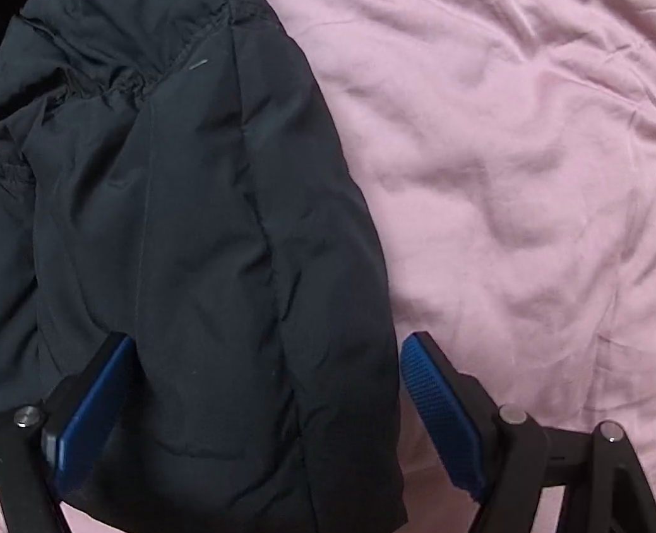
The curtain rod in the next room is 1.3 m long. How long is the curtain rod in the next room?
1.3 m
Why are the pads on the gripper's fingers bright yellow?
They're blue, not yellow.
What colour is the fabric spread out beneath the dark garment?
Pink.
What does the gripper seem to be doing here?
Handling a dark garment, perhaps folding it.
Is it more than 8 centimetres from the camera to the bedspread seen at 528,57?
yes
